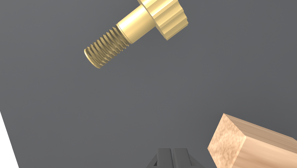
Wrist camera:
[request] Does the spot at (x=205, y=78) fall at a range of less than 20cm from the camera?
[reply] yes
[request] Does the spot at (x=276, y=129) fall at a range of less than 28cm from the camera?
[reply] yes
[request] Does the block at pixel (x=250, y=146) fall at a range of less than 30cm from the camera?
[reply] yes
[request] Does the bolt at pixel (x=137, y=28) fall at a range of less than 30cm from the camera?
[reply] yes
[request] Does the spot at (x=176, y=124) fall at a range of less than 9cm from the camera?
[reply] no
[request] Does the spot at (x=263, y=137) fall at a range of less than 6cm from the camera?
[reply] no
